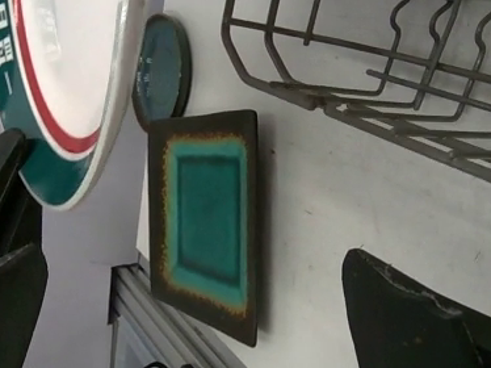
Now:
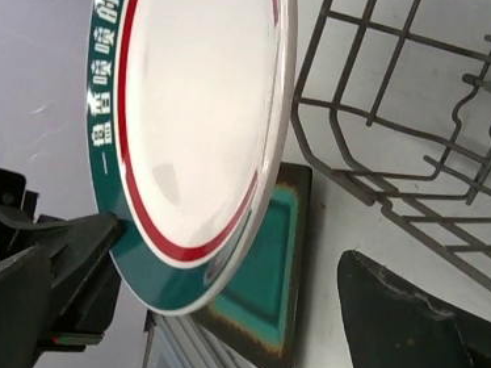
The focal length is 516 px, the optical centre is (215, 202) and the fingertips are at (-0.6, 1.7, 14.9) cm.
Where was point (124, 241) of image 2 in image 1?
[33, 158]
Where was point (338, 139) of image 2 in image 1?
[276, 63]
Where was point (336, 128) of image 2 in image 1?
[273, 51]
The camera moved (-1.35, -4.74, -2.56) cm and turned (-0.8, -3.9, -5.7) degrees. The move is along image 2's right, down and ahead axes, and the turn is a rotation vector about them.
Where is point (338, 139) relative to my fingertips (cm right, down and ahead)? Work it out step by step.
In image 1: (276, 63)
Lens distortion: small
Corrected for the turn = (276, 63) rotated by (0.8, 3.9, 5.7) degrees = (326, 62)
Shift in y = 62 - 139 = -77 px
Pixels from centre = 62 - 202 = -140 px
Depth = (focal length * move down - pixels from centre * move ahead) / shift = (516 * (-4.74) - (-140) * (-2.56)) / (-77) = (-2445.84 - 358.4) / (-77) = -2804.24 / (-77) = 36.4 cm
Right of the camera = (x - centre x) * depth / focal length = (338 - 215) * 36.4 / 516 = 8.7 cm
Down from the camera = (y - centre y) * depth / focal length = (139 - 202) * 36.4 / 516 = -4.4 cm
Offset = (right, down, depth) - fingertips = (8.7, -4.4, 36.4) - (-0.6, 1.7, 14.9) = (9.3, -6.1, 21.5) cm
Between the fingers? no
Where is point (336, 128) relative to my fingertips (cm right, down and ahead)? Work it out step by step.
In image 1: (273, 51)
Lens distortion: small
Corrected for the turn = (273, 51) rotated by (0.8, 3.9, 5.7) degrees = (325, 50)
Shift in y = 50 - 128 = -78 px
Pixels from centre = 50 - 202 = -152 px
Depth = (focal length * move down - pixels from centre * move ahead) / shift = (516 * (-4.74) - (-152) * (-2.56)) / (-78) = (-2445.84 - 389.12) / (-78) = -2834.96 / (-78) = 36.3 cm
Right of the camera = (x - centre x) * depth / focal length = (336 - 215) * 36.3 / 516 = 8.5 cm
Down from the camera = (y - centre y) * depth / focal length = (128 - 202) * 36.3 / 516 = -5.2 cm
Offset = (right, down, depth) - fingertips = (8.5, -5.2, 36.3) - (-0.6, 1.7, 14.9) = (9.1, -6.9, 21.4) cm
Between the fingers? no
